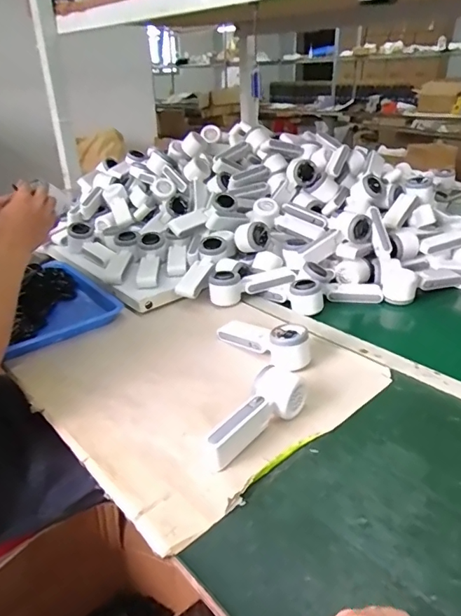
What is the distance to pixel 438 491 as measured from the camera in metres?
0.499

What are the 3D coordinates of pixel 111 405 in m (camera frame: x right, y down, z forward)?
(-0.160, 0.130, 0.626)

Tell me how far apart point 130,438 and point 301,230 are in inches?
26.48

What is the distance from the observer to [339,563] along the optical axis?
1.430ft

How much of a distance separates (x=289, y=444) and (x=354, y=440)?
0.266ft

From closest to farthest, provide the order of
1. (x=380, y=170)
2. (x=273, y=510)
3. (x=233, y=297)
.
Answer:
(x=273, y=510)
(x=233, y=297)
(x=380, y=170)

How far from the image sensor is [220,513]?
480 mm

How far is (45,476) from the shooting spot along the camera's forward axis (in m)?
0.772

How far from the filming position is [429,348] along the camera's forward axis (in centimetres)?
108.5

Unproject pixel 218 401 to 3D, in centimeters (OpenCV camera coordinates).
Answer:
(-1.8, 13.6, 67.6)

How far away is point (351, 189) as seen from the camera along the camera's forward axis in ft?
3.687

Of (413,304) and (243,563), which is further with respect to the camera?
(413,304)

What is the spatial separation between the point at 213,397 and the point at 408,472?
0.916ft

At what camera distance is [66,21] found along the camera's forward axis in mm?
1289

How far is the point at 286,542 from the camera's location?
1.492 ft

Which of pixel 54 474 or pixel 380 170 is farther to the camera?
pixel 380 170

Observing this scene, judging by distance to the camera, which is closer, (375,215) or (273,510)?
(273,510)

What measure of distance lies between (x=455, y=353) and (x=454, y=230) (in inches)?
12.13

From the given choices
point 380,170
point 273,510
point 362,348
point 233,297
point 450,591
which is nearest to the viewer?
point 450,591

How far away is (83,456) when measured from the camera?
1.844 feet

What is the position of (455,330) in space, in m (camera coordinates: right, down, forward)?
(0.523, 0.053, 1.082)

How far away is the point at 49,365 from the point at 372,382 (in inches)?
21.65

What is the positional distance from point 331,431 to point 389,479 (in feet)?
0.305
